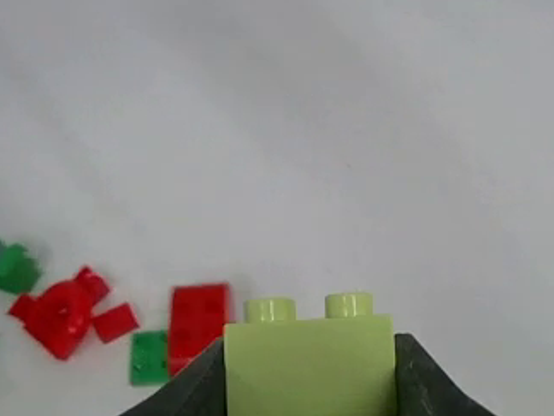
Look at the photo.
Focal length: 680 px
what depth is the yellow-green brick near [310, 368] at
Roughly 4.9 inches
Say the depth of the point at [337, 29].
Roughly 21.7 inches
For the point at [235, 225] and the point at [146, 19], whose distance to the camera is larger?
The point at [146, 19]
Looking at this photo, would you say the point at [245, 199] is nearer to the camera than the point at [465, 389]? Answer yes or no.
No
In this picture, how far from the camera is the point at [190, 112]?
Roughly 20.3 inches
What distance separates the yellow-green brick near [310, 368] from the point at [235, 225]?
Roughly 13.2 inches
